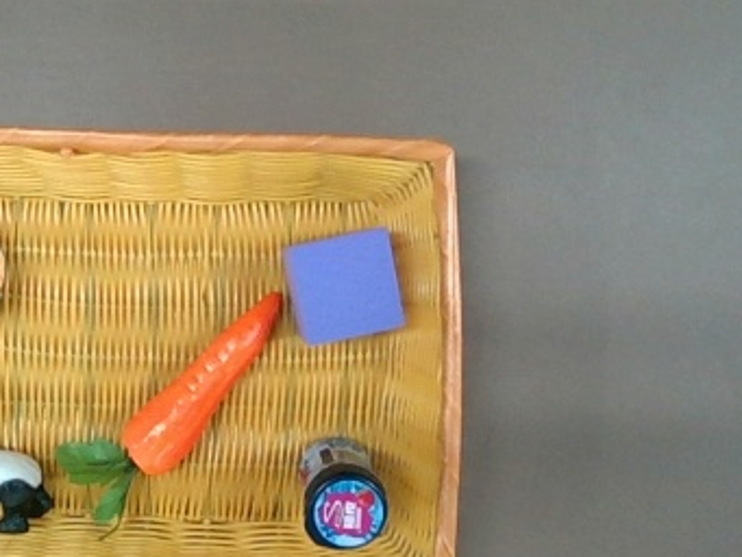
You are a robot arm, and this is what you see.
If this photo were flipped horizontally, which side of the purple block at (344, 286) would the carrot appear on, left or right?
right
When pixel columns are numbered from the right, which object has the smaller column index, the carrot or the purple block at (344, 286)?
the purple block
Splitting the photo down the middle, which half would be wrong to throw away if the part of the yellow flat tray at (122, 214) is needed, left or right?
left
